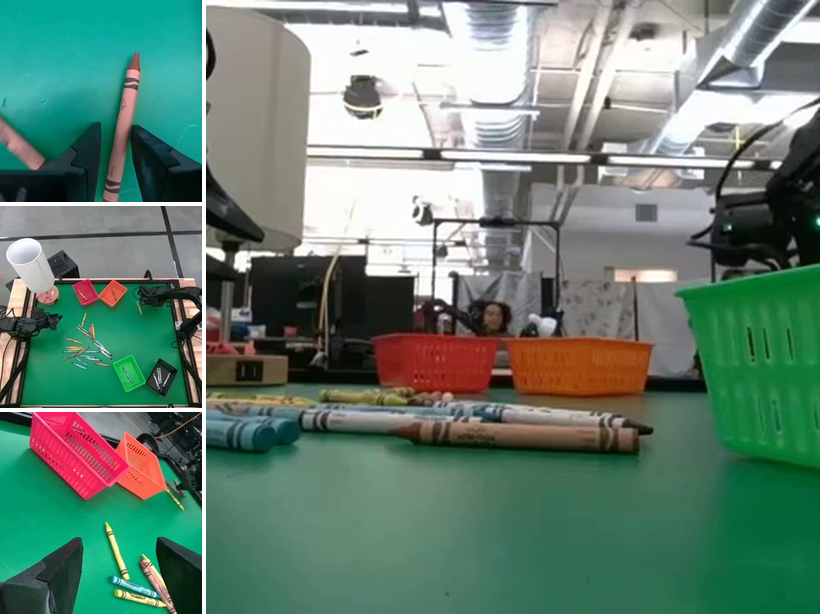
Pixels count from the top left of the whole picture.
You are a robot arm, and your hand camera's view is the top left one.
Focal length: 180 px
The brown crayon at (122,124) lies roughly 1.1 cm from the fingertips.
